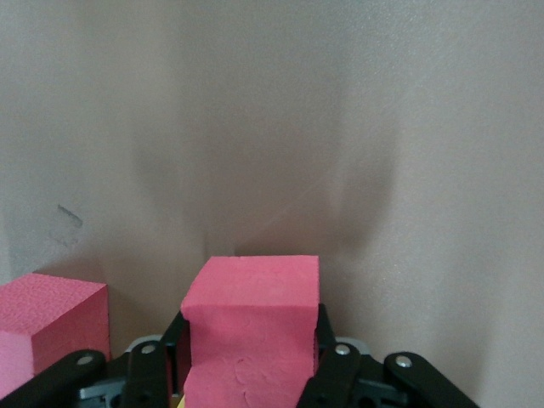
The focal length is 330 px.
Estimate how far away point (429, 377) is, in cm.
9.8
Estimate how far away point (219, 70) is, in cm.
17.7
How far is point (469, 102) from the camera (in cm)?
15.9
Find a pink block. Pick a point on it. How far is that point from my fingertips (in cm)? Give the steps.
Where the fingertips would meet: at (254, 332), depth ≈ 16.4 cm
Pink block: at (250, 306), depth ≈ 13.3 cm
Ahead = object depth - fingertip depth = 13.3 - 16.4 = -3.1 cm
Right of the fingertips ≈ 0.0 cm
Down from the fingertips ≈ -2.2 cm
Total distance = √(ahead² + right² + down²) = √((-3.1)² + 0.0² + (-2.2)²) = 3.8 cm
